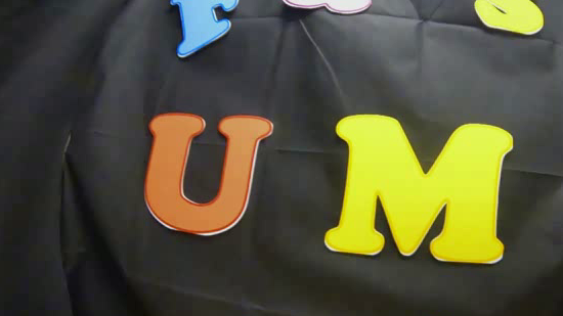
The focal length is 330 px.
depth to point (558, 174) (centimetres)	45
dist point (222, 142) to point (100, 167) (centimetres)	33
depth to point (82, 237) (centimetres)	70
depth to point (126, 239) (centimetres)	66
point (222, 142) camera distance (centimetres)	66
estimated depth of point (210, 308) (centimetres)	58
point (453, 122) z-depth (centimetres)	53
